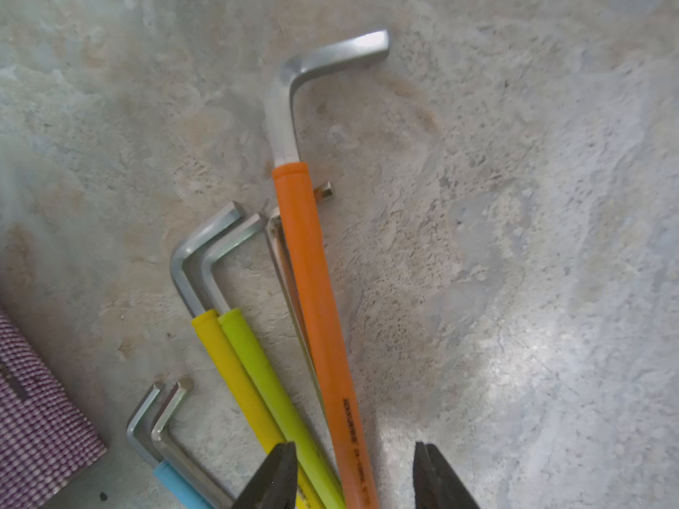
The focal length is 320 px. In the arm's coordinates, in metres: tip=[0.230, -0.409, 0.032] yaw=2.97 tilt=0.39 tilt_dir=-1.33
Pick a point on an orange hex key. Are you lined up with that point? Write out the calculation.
Orange hex key: at (308, 271)
Spot straight below the gripper: (365, 428)
Offset right in the image: about -0.016 m
Offset up in the image: about 0.049 m
Image right, in the arm's axes = (cos(yaw), sin(yaw)) = (cos(2.97), sin(2.97)) = (-0.985, 0.171)
Image up, in the arm's axes = (-sin(yaw), cos(yaw)) = (-0.171, -0.985)
Move = offset right * image right + offset up * image up = -0.016 * (-0.985, 0.171) + 0.049 * (-0.171, -0.985) = (0.007, -0.051) m
New position = tip + move = (0.230, -0.409) + (0.007, -0.051) = (0.237, -0.460) m
Distance to move = sqrt(0.007^2 + (-0.051)^2) = 0.051 m
Lined up (within 0.02 m)? 0.051 >= 0.02, so no
